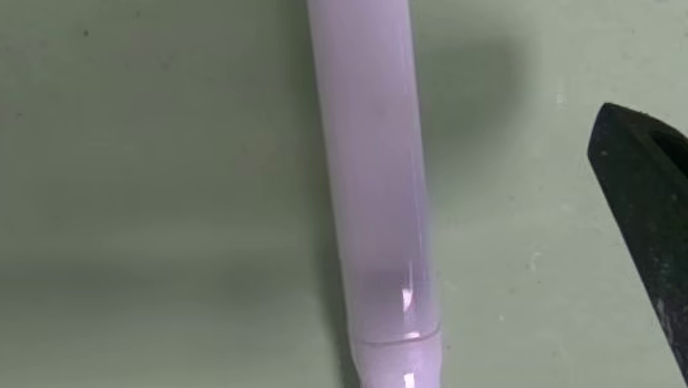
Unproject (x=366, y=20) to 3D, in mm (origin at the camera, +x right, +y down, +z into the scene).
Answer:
(3, -28, 134)

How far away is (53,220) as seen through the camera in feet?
0.488

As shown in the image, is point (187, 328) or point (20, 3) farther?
point (187, 328)

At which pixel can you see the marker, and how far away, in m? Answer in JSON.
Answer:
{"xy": [363, 106], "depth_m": 0.138}

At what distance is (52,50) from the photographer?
140 millimetres

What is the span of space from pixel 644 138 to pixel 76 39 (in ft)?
0.297

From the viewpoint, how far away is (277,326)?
161mm

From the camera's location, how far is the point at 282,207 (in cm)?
15.4

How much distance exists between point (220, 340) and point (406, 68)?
0.204ft

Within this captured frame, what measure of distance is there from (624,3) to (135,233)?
0.312 feet

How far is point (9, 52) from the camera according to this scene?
13.9 cm

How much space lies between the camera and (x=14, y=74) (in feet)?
0.461

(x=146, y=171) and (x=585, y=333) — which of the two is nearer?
(x=146, y=171)

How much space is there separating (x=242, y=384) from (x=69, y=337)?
0.034 meters

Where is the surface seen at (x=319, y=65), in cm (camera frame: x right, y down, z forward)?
(-0.5, -2.1, 13.7)

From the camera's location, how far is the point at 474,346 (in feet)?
0.548

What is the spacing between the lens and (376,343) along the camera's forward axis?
0.151 metres

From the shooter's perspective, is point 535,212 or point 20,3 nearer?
point 20,3
